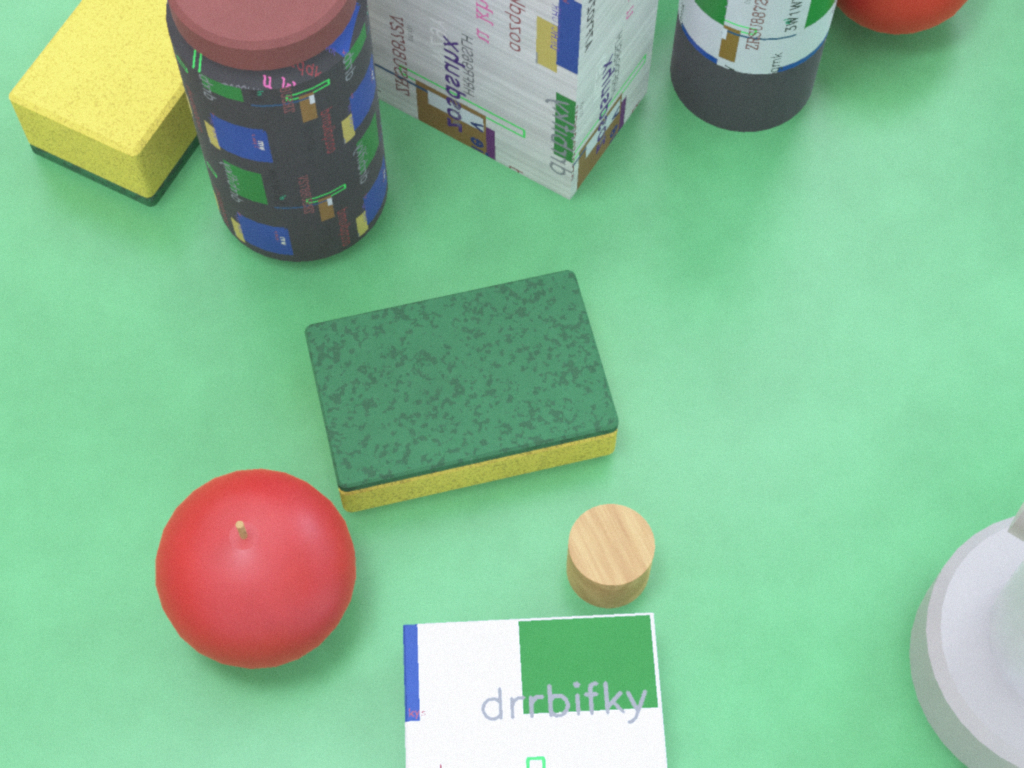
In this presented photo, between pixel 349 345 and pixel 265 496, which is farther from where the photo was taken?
pixel 349 345

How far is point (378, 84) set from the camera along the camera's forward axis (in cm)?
70.5

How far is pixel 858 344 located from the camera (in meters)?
0.666

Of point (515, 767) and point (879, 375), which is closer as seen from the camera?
point (515, 767)

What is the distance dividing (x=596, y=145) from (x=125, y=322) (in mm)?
197

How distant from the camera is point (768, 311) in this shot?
2.206 ft

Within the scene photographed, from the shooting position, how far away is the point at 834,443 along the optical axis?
0.648 m

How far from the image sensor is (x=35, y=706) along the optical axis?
604 mm

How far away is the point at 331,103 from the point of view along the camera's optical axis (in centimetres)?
59.2

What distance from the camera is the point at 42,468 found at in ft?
2.110

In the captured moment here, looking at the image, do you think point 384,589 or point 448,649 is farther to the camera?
point 384,589

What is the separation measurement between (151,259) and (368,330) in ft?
0.338

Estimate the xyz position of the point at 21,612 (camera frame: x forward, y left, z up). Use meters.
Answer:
(0.619, 0.175, -0.081)

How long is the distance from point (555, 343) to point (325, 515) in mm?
113

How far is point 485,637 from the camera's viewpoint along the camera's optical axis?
58.7 cm

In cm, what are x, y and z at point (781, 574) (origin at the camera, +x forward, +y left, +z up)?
(62.6, -9.7, -6.9)

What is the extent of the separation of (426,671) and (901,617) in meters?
0.172
